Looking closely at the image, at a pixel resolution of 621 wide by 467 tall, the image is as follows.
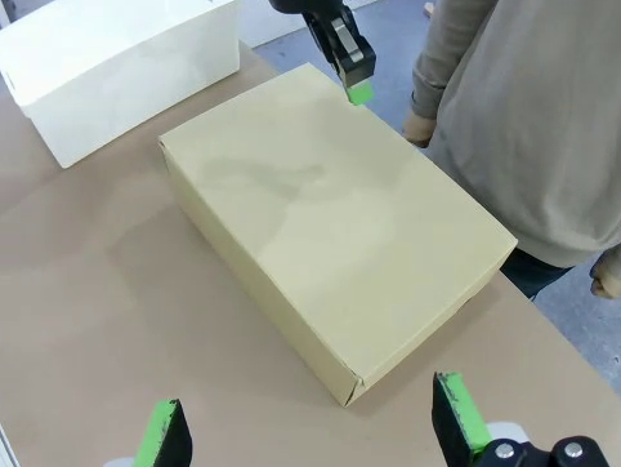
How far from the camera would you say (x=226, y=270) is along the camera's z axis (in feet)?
1.794

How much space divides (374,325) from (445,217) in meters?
0.135

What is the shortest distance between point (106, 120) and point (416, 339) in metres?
0.513

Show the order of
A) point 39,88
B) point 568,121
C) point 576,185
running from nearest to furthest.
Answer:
point 568,121
point 576,185
point 39,88

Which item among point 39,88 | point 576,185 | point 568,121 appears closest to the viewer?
point 568,121

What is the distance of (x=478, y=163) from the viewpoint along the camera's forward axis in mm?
641

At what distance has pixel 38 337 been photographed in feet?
1.607

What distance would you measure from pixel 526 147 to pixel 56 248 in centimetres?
62.7

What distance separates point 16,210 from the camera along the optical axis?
0.583 meters

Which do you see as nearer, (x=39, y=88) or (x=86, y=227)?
(x=86, y=227)

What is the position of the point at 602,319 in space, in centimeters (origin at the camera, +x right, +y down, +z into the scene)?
(106.1, 31.1, 145.6)

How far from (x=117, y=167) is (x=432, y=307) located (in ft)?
1.554

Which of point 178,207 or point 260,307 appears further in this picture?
point 178,207

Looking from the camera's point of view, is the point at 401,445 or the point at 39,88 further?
the point at 39,88

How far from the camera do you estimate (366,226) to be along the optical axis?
440 millimetres

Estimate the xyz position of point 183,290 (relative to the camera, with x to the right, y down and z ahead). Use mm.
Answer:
(-148, 67, 531)

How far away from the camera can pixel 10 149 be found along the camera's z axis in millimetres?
646

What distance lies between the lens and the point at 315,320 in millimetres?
390

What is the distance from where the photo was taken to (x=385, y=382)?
1.575ft

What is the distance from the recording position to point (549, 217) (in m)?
0.589

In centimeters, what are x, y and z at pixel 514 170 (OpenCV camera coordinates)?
(27.8, -8.5, 59.4)

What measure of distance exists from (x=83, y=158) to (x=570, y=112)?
26.07 inches

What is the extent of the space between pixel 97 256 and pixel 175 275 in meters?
0.112
